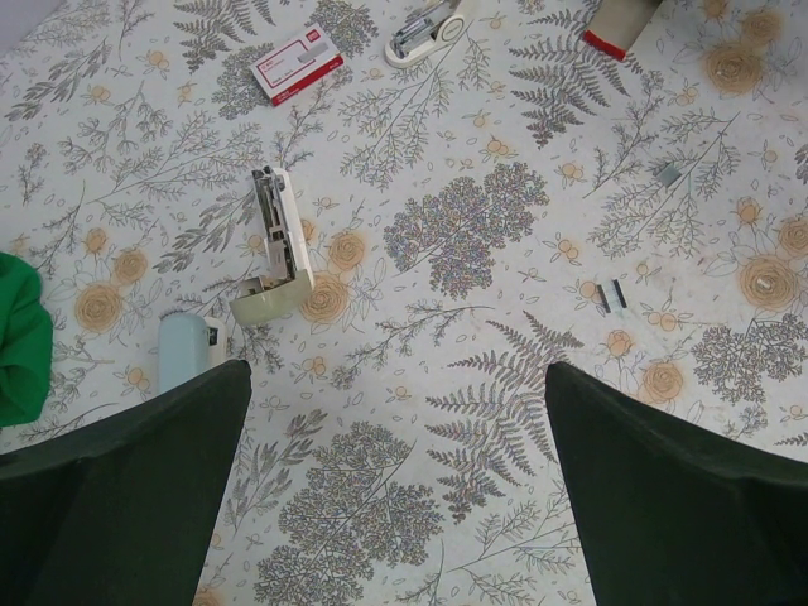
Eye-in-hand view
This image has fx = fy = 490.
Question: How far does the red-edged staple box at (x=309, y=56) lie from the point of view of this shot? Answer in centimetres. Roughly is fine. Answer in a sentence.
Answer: Along the camera's viewing axis, the red-edged staple box at (x=309, y=56) is 40 cm out.

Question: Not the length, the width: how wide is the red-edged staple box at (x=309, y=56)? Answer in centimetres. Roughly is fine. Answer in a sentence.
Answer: In reality, the red-edged staple box at (x=309, y=56) is 4 cm wide.

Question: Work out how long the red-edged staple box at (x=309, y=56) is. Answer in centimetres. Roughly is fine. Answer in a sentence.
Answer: The longest measurement of the red-edged staple box at (x=309, y=56) is around 7 cm.

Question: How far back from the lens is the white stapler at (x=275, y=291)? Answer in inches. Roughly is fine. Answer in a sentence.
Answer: Measured from the camera, the white stapler at (x=275, y=291) is 10 in away.

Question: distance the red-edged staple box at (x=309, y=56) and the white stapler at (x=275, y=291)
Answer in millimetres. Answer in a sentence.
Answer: The direct distance between the red-edged staple box at (x=309, y=56) and the white stapler at (x=275, y=291) works out to 235 mm.

